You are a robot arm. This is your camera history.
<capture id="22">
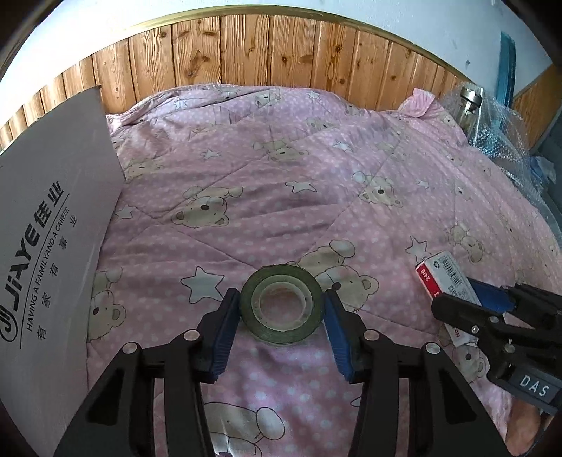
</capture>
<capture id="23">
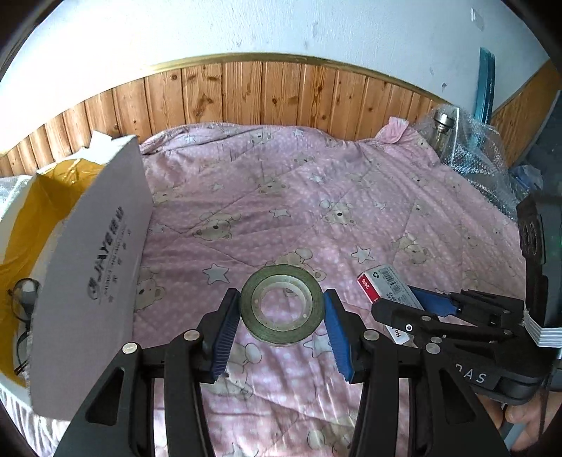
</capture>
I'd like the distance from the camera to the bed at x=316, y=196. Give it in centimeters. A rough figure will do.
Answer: 34 cm
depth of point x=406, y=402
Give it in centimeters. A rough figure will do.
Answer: 13 cm
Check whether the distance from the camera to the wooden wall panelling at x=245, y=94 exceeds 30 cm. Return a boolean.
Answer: true
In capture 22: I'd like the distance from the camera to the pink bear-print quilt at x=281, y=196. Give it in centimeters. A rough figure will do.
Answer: 19 cm
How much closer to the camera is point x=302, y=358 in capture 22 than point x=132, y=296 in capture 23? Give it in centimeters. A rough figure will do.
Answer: 8 cm
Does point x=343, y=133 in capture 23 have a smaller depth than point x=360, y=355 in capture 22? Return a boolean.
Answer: false
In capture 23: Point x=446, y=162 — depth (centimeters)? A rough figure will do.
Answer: 54 cm
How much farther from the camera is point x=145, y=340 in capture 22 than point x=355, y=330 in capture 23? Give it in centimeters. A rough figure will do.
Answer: 2 cm
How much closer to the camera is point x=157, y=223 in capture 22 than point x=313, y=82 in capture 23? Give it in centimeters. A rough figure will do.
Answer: 26 cm
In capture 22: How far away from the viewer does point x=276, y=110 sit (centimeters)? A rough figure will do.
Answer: 33 cm
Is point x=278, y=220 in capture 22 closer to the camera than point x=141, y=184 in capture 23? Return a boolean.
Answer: true
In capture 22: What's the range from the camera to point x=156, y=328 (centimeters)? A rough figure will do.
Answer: 11 cm
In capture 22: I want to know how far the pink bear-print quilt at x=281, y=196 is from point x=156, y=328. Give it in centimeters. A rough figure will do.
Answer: 15 cm
